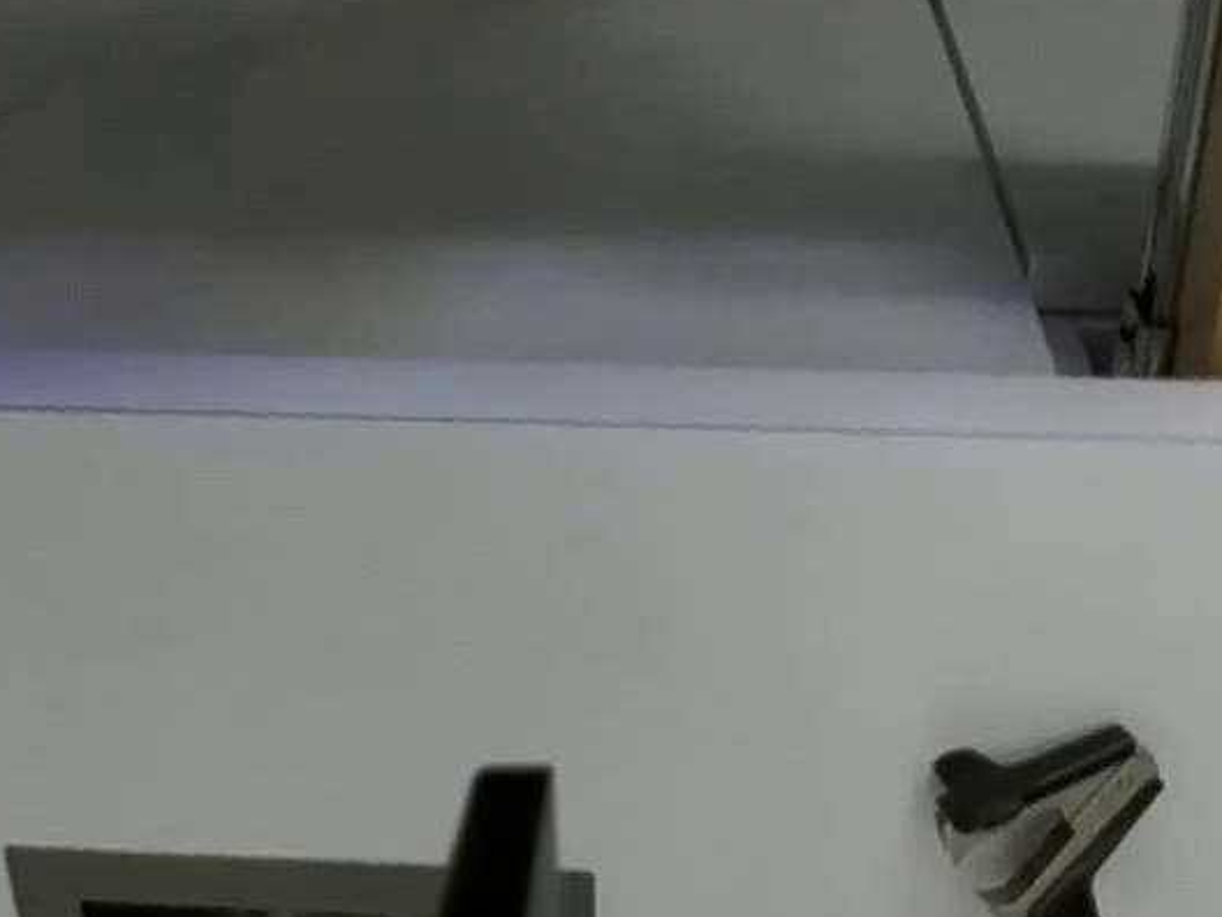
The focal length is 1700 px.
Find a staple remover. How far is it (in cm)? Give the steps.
Location: (1047, 832)
Opposite edges: (931, 764), (1114, 849)
Size in pixels = √((1114 - 931)² + (849 - 764)²) = 202 px
True size ≈ 4.9 cm
Distance = focal length × true size / size in pixels = 1700 × 4.9 / 202 = 41.2 cm
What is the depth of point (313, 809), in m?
0.45
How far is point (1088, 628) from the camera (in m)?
0.42
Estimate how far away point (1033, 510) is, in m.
0.40
